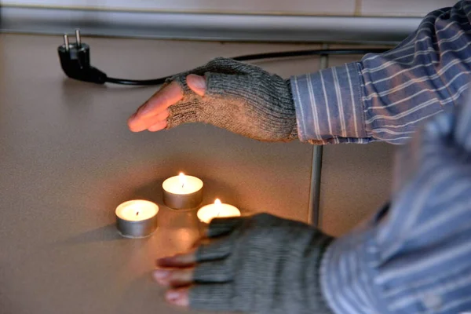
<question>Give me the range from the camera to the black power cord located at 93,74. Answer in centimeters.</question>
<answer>The black power cord located at 93,74 sits about 101.8 centimeters away.</answer>
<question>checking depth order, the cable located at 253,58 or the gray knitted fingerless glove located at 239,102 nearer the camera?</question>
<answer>It looks like the gray knitted fingerless glove is nearer.</answer>
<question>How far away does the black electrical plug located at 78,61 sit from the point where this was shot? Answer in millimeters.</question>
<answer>Approximately 1019 millimeters.</answer>
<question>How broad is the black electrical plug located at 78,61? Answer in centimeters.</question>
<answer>Around 3.6 centimeters across.</answer>
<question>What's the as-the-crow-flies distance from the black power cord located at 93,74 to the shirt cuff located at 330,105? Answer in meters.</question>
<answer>That's roughly 0.298 meters.</answer>
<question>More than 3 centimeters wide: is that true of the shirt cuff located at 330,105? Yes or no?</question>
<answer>yes</answer>
